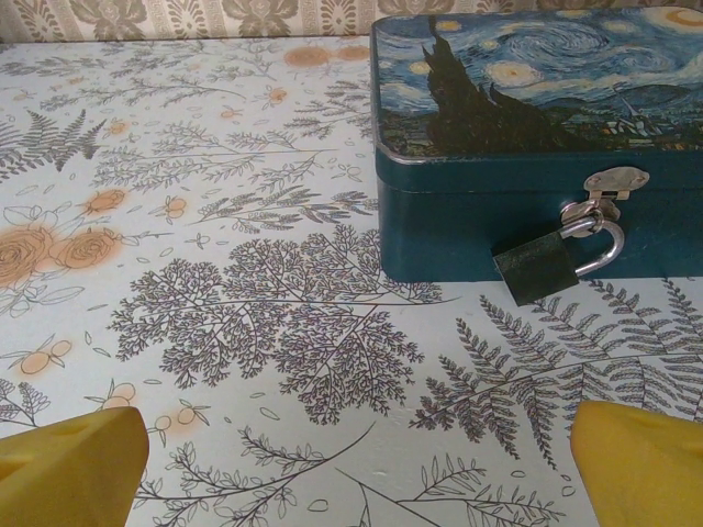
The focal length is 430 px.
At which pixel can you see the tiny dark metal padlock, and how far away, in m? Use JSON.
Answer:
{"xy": [535, 267], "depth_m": 0.183}

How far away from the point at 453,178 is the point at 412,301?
68mm

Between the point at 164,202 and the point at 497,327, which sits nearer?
the point at 497,327

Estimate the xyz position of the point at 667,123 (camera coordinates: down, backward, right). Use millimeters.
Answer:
(-53, -161, 119)

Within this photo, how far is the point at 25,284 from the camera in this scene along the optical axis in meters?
0.216

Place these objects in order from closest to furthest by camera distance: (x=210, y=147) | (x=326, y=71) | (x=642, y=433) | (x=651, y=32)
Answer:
1. (x=642, y=433)
2. (x=651, y=32)
3. (x=210, y=147)
4. (x=326, y=71)

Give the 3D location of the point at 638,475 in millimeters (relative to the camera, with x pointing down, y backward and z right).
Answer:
(37, -74, 49)

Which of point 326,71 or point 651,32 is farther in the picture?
point 326,71

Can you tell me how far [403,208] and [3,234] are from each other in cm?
22.9

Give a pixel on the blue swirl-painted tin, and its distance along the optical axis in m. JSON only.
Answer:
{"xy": [461, 220], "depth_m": 0.176}

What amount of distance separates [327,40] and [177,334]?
315mm

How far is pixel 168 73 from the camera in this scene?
0.360m

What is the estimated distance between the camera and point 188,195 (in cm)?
25.7

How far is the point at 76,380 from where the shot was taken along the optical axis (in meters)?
0.181

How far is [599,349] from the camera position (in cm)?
18.4

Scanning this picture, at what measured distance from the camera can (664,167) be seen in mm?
155

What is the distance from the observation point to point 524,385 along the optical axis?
0.174 meters

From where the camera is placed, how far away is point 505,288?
20.6 cm

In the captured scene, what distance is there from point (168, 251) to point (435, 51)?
169 millimetres
